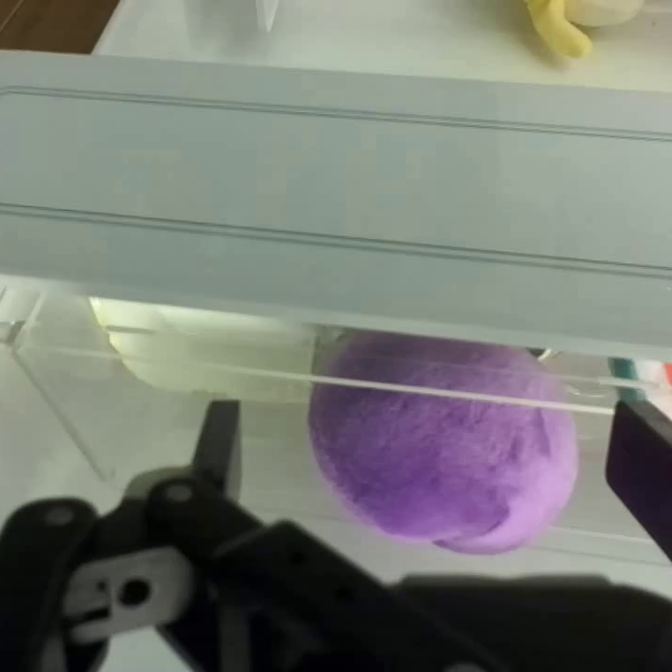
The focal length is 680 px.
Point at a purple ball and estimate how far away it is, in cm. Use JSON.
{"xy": [435, 457], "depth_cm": 18.0}
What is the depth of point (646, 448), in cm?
14.3
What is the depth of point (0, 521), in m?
0.272
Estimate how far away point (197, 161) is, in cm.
18.4
